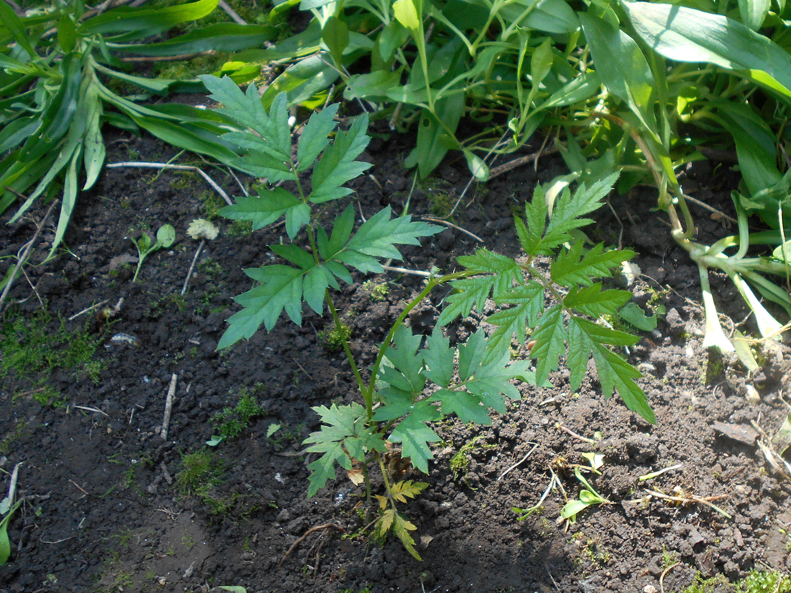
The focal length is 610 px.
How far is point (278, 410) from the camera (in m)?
0.322
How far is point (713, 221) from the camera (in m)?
0.384
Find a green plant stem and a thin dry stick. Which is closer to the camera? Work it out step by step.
Green plant stem: at (346, 347), depth ~ 28.2 cm
Thin dry stick: at (176, 167), depth ~ 39.2 cm
Depths: 28.2 < 39.2
Answer: green plant stem
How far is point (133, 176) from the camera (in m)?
0.396
